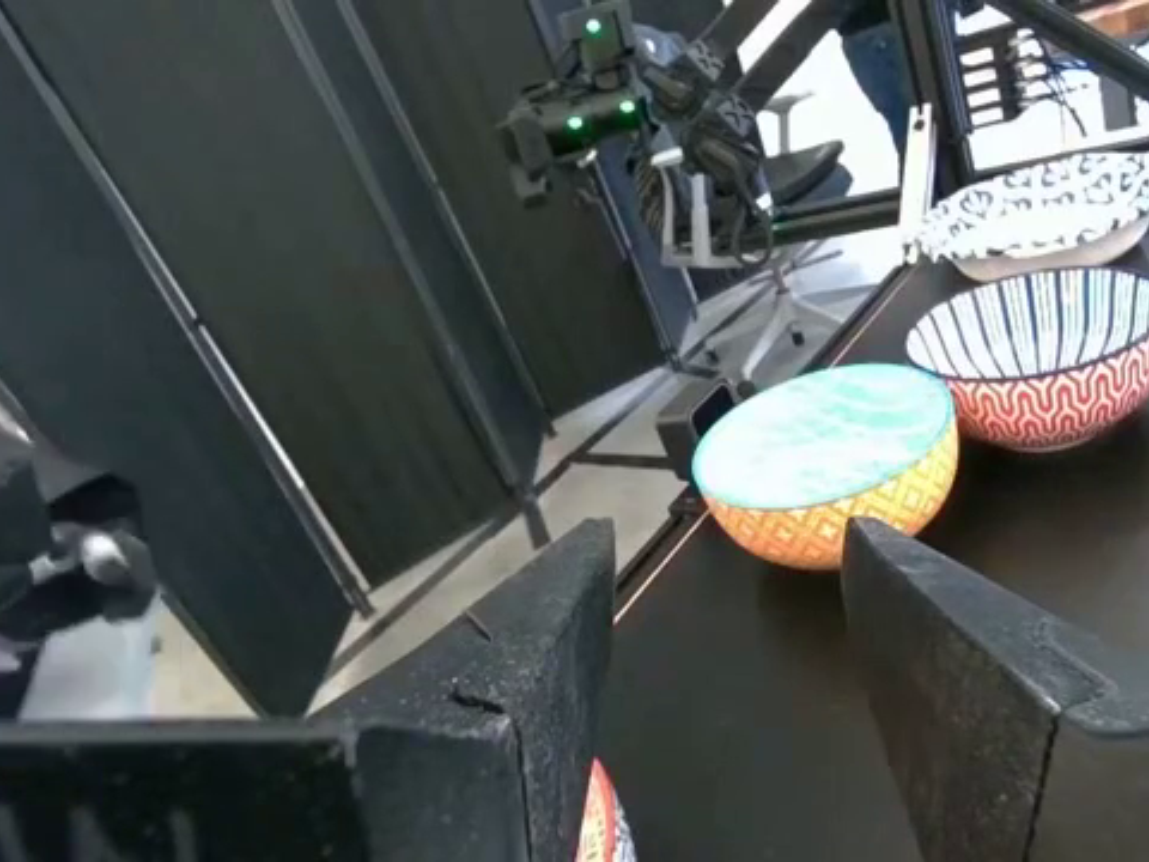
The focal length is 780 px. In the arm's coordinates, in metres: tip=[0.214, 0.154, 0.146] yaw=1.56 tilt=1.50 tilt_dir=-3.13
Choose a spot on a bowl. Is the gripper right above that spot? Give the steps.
Bowl: pixel (1047, 345)
Spot straight below the gripper: below the image
Gap right in the image ≈ 0.149 m
Gap up in the image ≈ 0.300 m
Image right, in the arm's axes = (cos(yaw), sin(yaw)) = (cos(1.56), sin(1.56)) = (0.011, 1.000)
Image up, in the arm's axes = (-sin(yaw), cos(yaw)) = (-1.000, 0.011)
Move = gap right × image right + gap up × image up = 0.149 × (0.011, 1.000) + 0.300 × (-1.000, 0.011) = (-0.298, 0.152) m
Target = tip + move = (0.214, 0.154) + (-0.298, 0.152) = (-0.084, 0.306) m
Length of the move = √((-0.298)² + 0.152²) = 0.335 m
Lined up (within 0.02 m)? 0.335 ≥ 0.02, so no
